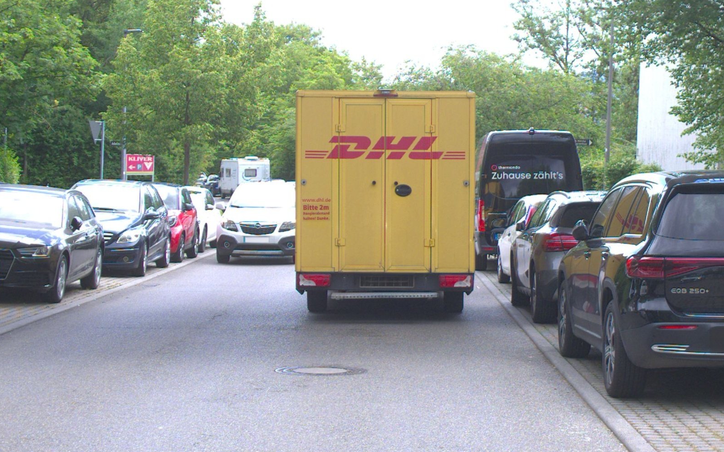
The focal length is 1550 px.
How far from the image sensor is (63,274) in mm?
19905

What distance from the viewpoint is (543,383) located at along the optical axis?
1258 cm

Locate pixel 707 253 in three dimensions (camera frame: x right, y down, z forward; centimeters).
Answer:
(233, 19, 1041)

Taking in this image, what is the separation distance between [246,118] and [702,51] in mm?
15742

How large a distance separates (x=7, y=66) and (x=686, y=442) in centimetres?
3618

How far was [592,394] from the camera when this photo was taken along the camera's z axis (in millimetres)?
11671

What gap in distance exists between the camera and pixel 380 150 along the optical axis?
17.5 meters

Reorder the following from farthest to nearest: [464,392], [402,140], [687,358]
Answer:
[402,140] → [464,392] → [687,358]

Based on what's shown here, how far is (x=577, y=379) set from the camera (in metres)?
12.7

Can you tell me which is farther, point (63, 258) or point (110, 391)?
point (63, 258)

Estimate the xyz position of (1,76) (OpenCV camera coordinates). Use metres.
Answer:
(-9.99, -4.11, 43.18)

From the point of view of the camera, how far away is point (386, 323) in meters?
18.3

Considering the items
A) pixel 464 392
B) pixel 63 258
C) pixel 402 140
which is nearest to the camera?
pixel 464 392

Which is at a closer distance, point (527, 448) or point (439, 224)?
point (527, 448)

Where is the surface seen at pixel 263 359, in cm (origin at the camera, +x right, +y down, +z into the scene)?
(-90, 122, 1420)

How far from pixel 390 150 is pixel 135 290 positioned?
7136 mm

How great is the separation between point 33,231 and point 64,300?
0.97 metres

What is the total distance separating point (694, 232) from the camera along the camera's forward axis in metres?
10.7

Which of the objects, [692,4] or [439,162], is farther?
[692,4]

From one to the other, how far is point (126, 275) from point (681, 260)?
16974 mm

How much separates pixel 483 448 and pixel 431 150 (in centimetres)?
850

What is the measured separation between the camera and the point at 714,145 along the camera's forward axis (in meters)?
31.8

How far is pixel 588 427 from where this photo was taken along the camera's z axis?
10232 millimetres
